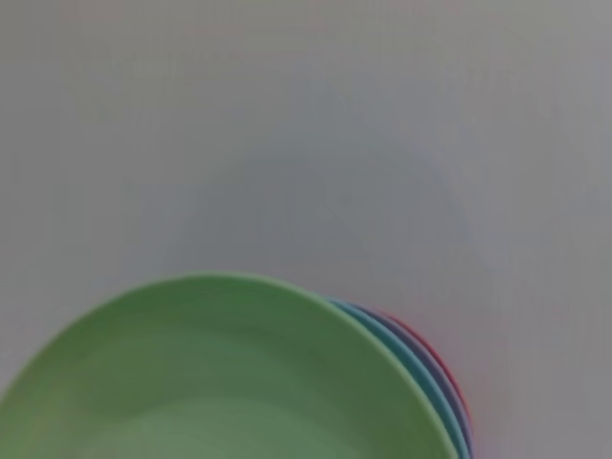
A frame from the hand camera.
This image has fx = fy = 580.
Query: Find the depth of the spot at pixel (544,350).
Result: ~15.9 inches
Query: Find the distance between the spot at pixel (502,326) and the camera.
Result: ~16.1 inches
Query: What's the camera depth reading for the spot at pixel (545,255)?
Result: ~16.1 inches
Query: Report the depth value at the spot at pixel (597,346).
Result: ~15.7 inches
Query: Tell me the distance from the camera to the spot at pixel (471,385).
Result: ~16.1 inches
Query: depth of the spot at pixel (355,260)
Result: ~16.7 inches
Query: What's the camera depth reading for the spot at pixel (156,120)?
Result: ~17.7 inches
